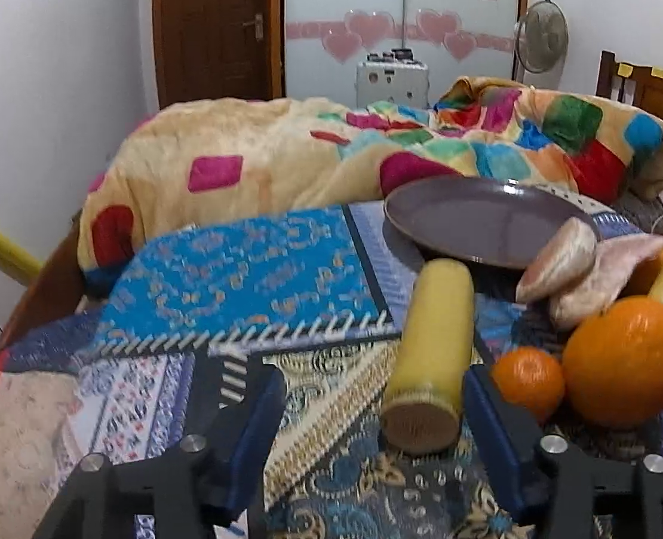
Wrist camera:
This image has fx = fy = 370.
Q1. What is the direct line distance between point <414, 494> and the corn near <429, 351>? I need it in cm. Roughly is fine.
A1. Roughly 6 centimeters

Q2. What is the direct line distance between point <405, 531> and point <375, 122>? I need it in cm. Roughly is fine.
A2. Roughly 100 centimeters

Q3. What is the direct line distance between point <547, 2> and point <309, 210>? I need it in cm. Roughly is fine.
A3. Roughly 190 centimeters

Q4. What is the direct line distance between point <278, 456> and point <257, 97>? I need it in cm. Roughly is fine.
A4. Roughly 266 centimeters

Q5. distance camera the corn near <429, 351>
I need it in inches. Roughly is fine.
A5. Roughly 6 inches

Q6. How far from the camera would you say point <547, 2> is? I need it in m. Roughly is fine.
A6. Roughly 1.24 meters

